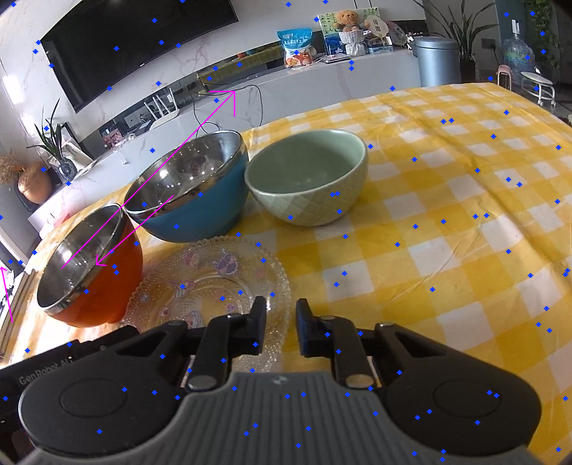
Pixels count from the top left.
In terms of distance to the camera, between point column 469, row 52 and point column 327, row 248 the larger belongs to point column 469, row 52.
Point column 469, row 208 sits seven inches from the camera.
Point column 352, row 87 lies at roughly forty-eight inches from the camera.
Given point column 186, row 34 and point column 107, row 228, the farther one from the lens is point column 186, row 34.
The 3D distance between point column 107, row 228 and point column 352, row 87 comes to fifty-five inches.
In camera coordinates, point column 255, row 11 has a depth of forty-two inches.
